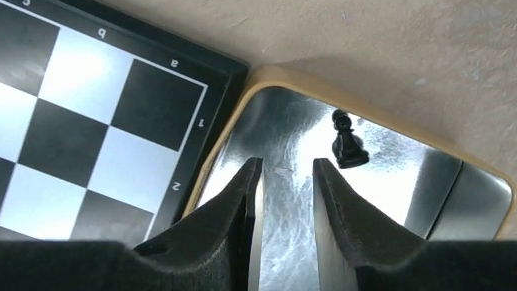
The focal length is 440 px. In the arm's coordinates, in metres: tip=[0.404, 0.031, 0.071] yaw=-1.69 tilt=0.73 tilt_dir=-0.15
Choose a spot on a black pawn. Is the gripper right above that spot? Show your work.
Black pawn: pixel (351, 155)
Where the gripper would land: (286, 134)
Gap right in the picture ≈ 0.030 m
Gap up in the picture ≈ -0.010 m
Picture right, in the arm's axes = (cos(yaw), sin(yaw)) = (cos(-1.69), sin(-1.69)) = (-0.119, -0.993)
Picture up, in the arm's axes = (-sin(yaw), cos(yaw)) = (0.993, -0.119)
Move = gap right · picture right + gap up · picture up = 0.030 · (-0.119, -0.993) + (-0.010) · (0.993, -0.119) = (-0.013, -0.029) m
Goal = tip + move = (0.404, 0.031) + (-0.013, -0.029) = (0.391, 0.002) m
Length of the move = √((-0.013)² + (-0.029)²) = 0.032 m
Lined up (within 0.02 m)? 0.032 ≥ 0.02, so no
